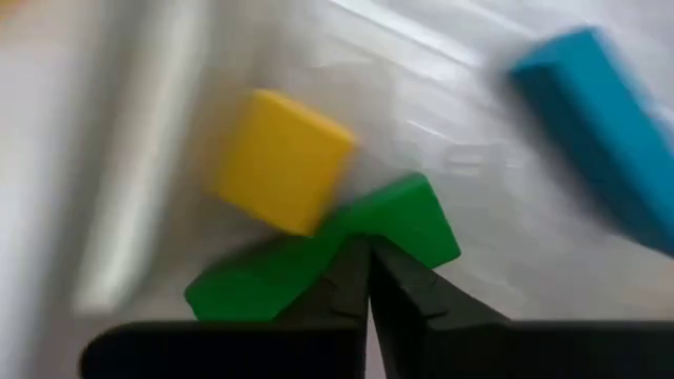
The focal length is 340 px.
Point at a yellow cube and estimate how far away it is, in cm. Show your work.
Location: (281, 158)
Opposite edges: (254, 216), (309, 108)
Span in the image = sqrt((309 - 254)^2 + (216 - 108)^2) = 121 px
True span ≈ 3.2 cm
Depth = focal length * true span / span in the image = 340 * 3.2 / 121 = 9.0 cm
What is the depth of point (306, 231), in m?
0.095
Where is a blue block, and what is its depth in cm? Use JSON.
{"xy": [606, 121], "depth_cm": 8.9}
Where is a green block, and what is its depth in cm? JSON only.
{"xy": [317, 253], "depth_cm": 10.8}
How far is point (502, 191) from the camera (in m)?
0.121
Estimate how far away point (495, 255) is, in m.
0.127
